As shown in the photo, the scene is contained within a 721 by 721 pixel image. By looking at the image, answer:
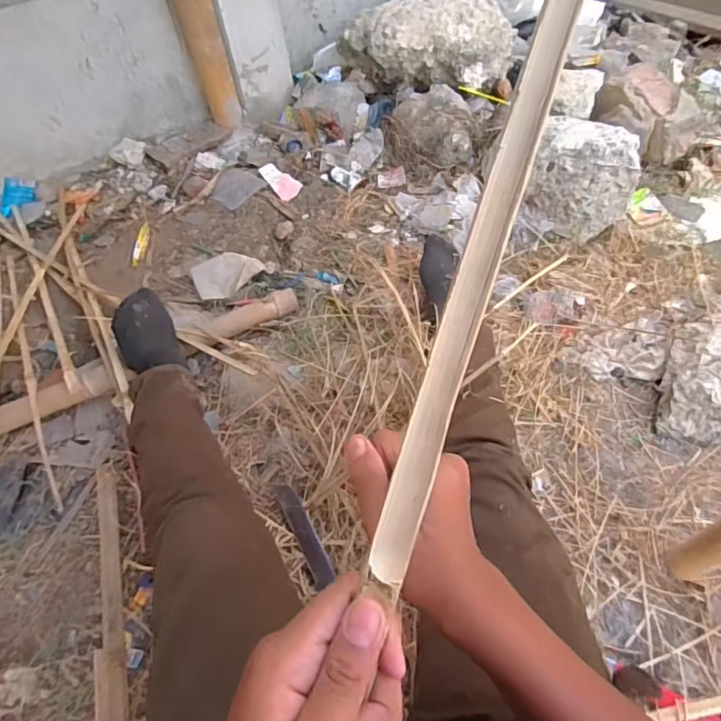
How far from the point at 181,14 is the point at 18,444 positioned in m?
1.038

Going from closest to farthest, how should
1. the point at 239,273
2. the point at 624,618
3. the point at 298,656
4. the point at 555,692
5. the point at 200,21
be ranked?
1. the point at 298,656
2. the point at 555,692
3. the point at 624,618
4. the point at 239,273
5. the point at 200,21

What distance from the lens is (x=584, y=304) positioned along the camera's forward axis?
1.042 m

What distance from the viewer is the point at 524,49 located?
1.421m

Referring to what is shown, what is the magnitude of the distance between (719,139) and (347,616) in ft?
4.853

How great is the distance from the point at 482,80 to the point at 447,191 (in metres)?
0.330

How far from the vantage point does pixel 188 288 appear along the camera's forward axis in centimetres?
115.3

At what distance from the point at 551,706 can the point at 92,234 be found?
4.402ft

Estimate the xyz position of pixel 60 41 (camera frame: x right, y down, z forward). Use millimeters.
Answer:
(-703, -754, 1174)

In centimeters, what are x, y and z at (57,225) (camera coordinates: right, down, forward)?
(-77.7, -35.7, 134.0)

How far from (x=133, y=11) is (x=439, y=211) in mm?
894

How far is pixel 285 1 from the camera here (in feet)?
4.458

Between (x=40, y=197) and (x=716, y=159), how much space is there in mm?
1763

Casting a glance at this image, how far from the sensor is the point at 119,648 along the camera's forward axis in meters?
0.749

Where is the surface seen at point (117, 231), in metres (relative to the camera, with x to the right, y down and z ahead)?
(-0.596, -0.324, 1.273)

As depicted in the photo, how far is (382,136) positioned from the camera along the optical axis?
1359mm

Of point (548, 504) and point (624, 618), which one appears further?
point (548, 504)

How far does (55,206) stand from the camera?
1.356m

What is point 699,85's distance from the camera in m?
1.378

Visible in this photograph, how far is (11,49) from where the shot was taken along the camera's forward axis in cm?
113.6

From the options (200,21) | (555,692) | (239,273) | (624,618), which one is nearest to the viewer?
(555,692)

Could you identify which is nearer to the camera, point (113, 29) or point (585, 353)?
point (585, 353)

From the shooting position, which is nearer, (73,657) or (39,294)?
(73,657)
